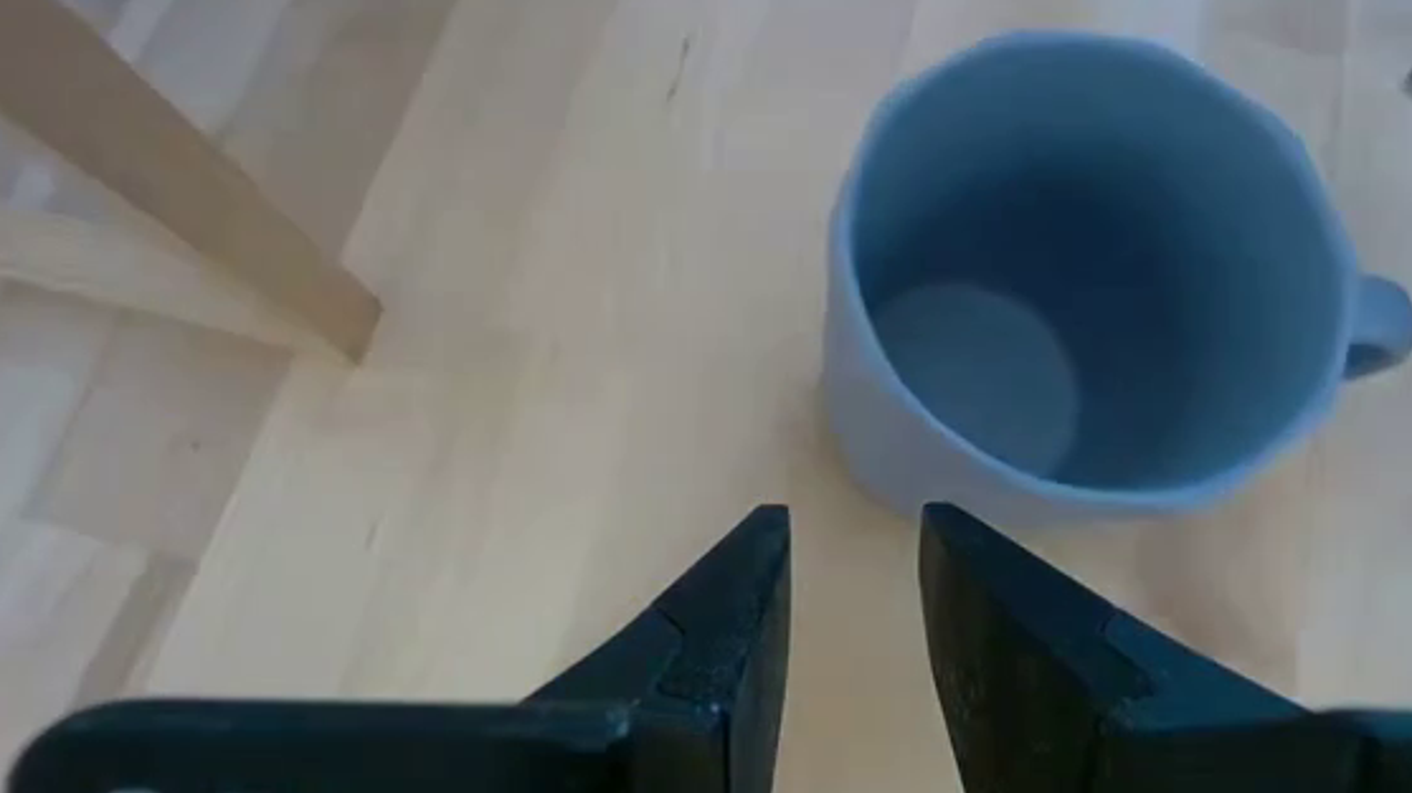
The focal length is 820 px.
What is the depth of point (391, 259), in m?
0.235
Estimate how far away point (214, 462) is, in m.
0.217
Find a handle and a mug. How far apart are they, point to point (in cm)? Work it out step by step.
Handle: pixel (1385, 310), depth ~ 16.2 cm
Mug: pixel (1109, 315), depth ~ 21.0 cm
Offset across the image ~ 3.6 cm
Depth offset = 21.0 - 16.2 = 4.8 cm
Total distance = sqrt(offset across the image**2 + depth offset**2) = sqrt(3.6**2 + 4.8**2) = 6.0 cm
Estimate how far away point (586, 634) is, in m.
0.211
